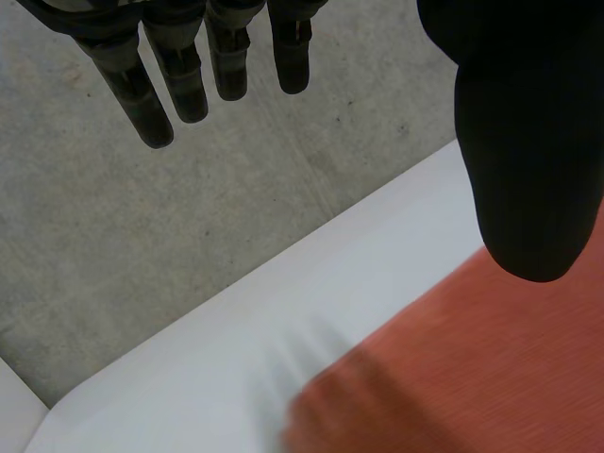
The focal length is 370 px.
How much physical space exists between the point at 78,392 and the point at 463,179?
0.66 m

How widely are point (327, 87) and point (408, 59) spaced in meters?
0.18

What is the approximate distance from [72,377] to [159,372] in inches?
9.44

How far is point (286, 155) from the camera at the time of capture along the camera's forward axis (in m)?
0.66

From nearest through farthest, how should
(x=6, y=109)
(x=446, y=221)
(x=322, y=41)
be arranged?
(x=446, y=221)
(x=6, y=109)
(x=322, y=41)

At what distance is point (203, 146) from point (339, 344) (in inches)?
16.81

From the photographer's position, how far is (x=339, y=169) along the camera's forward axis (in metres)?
0.69

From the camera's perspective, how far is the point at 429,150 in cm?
74.5

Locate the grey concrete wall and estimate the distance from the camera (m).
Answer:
(142, 237), 0.605 m

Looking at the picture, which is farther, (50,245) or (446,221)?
(50,245)

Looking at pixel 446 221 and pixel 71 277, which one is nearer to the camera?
pixel 446 221

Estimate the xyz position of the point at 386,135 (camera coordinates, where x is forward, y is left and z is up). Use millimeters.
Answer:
(714, -161, 182)

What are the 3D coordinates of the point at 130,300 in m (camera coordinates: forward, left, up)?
(0.611, 0.285, -0.118)

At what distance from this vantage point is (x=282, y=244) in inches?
26.66

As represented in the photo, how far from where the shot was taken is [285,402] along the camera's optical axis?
289 mm

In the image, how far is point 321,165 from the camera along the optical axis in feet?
2.24

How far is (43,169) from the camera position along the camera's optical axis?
1.811ft

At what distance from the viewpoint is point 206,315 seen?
22.48 inches
